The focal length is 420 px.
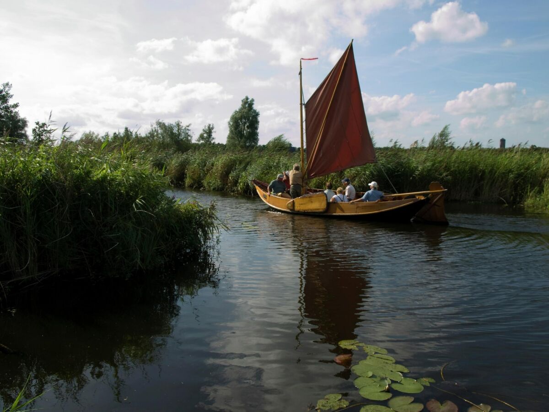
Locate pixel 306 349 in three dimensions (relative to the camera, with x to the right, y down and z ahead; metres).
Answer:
(0.33, 1.46, 4.30)

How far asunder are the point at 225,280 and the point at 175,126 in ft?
139

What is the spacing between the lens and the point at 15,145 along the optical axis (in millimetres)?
6605

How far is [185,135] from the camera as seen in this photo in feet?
154

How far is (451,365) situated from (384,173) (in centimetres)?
1368

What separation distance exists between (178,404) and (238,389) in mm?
505

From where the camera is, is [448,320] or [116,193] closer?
[448,320]

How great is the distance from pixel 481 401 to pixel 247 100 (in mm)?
57084

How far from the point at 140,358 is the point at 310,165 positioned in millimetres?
12883

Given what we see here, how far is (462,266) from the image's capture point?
25.7 ft

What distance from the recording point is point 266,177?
22.9m

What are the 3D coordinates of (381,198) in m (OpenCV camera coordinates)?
(3.49, -0.25, 13.80)

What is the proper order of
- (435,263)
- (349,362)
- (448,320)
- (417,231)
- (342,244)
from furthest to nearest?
(417,231) → (342,244) → (435,263) → (448,320) → (349,362)

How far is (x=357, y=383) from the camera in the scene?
11.8 feet

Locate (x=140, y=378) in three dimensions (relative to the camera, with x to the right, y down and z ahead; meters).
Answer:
(-1.20, 1.54, 3.79)

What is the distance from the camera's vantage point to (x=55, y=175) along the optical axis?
6199 mm

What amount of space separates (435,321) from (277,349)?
2.07m

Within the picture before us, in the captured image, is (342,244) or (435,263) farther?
(342,244)

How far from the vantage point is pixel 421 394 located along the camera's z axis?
3443mm

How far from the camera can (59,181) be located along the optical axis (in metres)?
6.20

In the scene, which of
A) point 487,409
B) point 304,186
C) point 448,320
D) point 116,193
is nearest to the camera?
point 487,409

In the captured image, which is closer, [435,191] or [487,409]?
[487,409]

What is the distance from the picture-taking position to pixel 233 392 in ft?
11.6
